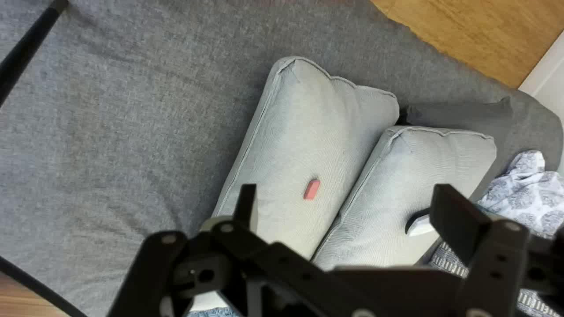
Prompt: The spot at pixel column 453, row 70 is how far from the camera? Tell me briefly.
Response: I'd say 81.9 cm.

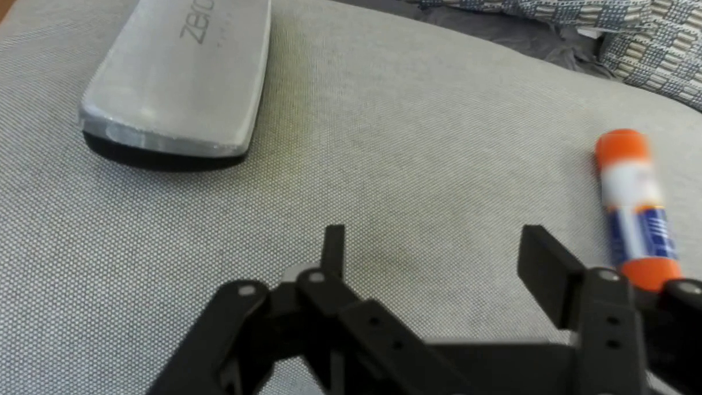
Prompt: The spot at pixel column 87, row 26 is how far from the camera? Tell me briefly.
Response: I'd say 23.9 cm.

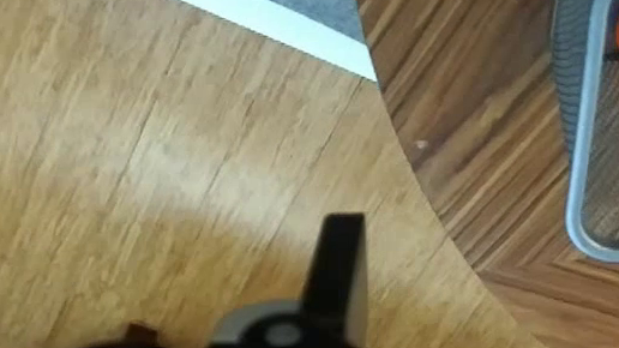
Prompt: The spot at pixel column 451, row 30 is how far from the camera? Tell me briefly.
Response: I'd say 33.5 cm.

